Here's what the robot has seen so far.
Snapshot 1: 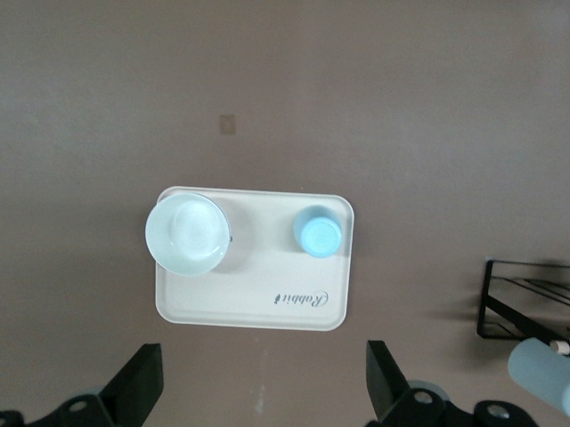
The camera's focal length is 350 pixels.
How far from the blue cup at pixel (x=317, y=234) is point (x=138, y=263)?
29.9 cm
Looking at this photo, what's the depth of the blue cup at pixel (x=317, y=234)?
45.6 cm
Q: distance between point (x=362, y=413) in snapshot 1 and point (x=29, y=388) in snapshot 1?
56.5 cm
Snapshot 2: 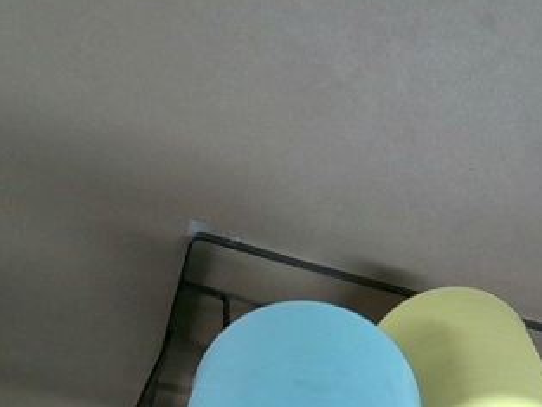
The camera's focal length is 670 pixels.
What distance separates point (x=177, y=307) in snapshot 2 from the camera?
35.4 cm
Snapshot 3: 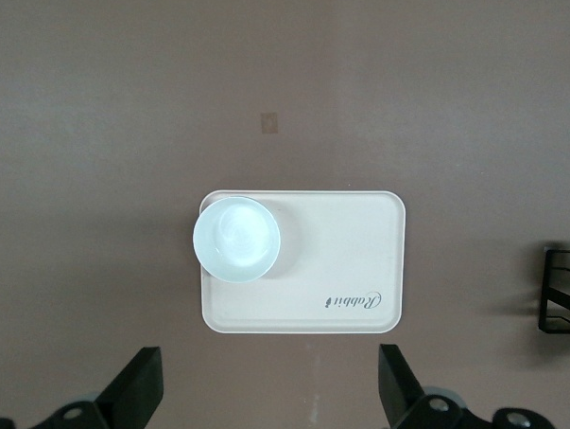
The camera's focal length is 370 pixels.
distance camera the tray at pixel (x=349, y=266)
55.8 cm
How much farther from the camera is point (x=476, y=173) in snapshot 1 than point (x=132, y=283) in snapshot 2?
18.0 cm
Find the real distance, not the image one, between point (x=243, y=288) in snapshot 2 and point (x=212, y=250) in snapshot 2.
2.6 cm
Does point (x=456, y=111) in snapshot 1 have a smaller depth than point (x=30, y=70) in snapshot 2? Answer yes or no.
No
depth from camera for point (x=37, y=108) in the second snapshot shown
34.4 cm
